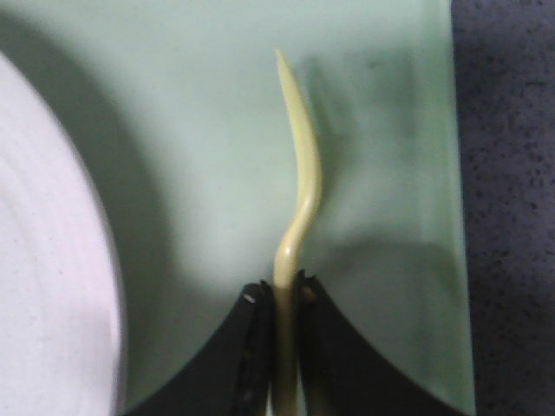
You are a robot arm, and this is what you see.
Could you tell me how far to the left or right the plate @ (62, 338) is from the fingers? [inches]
2.8 in left to line up with the plate @ (62, 338).
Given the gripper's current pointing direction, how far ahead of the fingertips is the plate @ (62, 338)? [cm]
Roughly 1.4 cm.
